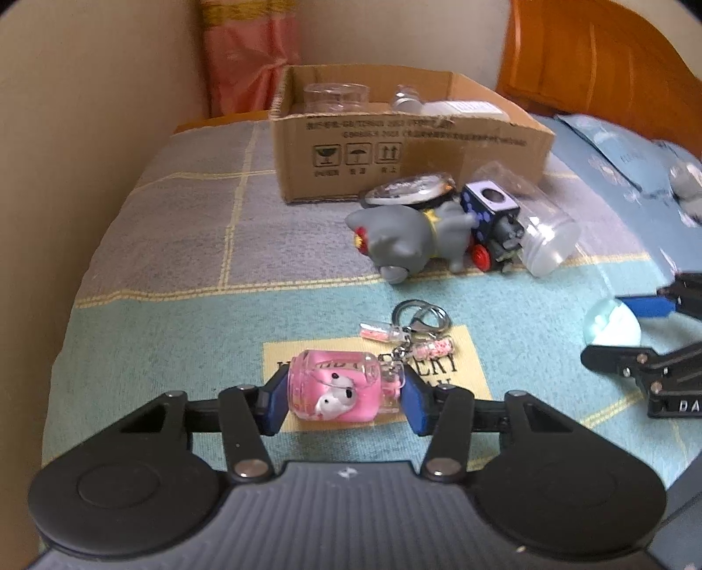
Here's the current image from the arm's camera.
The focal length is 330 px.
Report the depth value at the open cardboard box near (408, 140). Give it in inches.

9.0 in

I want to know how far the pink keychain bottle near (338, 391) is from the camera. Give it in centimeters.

12.5 cm

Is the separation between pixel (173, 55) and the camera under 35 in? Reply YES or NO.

YES

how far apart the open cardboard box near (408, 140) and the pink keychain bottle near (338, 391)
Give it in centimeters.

19.3 cm

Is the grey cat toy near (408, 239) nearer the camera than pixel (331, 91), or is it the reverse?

the grey cat toy near (408, 239)

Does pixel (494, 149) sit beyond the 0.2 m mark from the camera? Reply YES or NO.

YES

